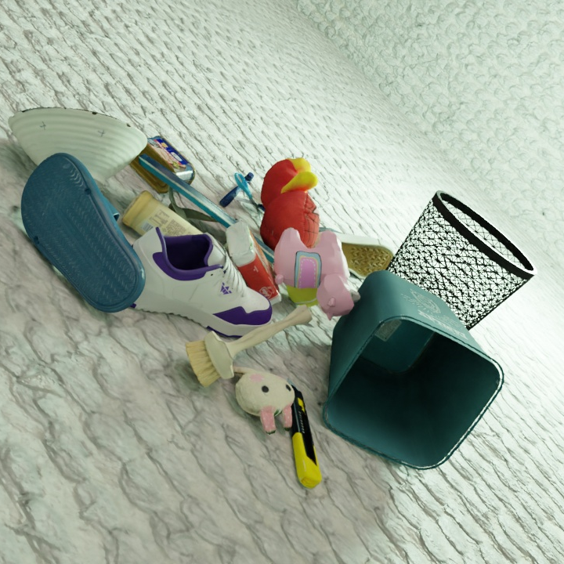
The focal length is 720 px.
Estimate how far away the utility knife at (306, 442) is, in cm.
89.3
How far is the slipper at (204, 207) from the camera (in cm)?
109.2
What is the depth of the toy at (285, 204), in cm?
124.3
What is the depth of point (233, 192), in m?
1.32
